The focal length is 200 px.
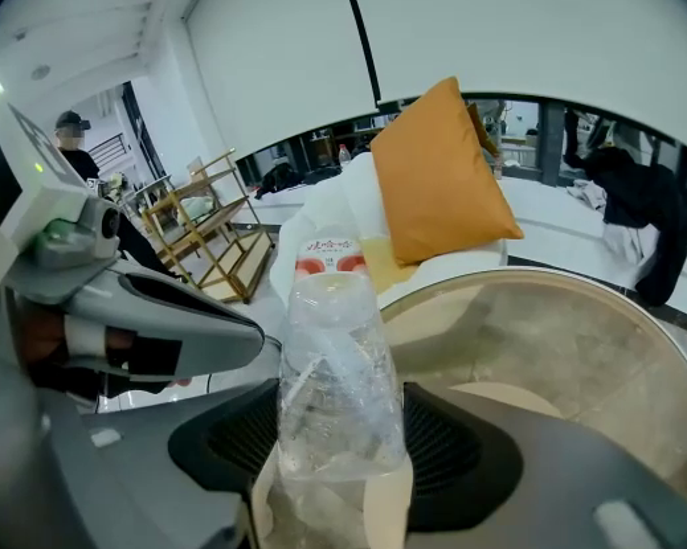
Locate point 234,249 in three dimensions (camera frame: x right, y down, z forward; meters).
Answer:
(-0.853, -0.205, 1.468)

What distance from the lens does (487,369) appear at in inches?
13.35

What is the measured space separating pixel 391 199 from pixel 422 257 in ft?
0.70

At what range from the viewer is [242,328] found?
0.11 m

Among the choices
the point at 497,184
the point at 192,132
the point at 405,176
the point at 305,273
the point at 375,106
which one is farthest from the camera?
the point at 192,132

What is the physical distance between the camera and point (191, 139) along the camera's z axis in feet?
5.59

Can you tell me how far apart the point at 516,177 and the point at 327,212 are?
96.1 cm

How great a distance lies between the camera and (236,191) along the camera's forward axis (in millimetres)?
1914

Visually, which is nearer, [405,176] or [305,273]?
[305,273]

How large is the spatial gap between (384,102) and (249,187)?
177.1 centimetres

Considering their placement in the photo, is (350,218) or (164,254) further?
(164,254)

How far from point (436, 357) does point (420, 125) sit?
2.049ft

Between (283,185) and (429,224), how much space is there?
1.36 m

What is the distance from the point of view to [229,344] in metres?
0.10

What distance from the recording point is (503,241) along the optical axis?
0.47 meters

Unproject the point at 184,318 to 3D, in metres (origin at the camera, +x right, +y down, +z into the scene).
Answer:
(-0.077, 0.020, 0.081)

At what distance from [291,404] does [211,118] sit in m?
2.60

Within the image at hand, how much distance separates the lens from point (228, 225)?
2.26 metres

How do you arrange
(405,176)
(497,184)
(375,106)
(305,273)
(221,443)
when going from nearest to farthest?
(221,443) < (305,273) < (497,184) < (405,176) < (375,106)

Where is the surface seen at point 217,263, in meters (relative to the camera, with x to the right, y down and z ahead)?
(-0.626, -0.058, 0.906)

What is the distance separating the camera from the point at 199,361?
8.0cm

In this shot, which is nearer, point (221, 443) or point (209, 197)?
point (221, 443)

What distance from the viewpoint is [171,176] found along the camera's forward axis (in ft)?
8.43
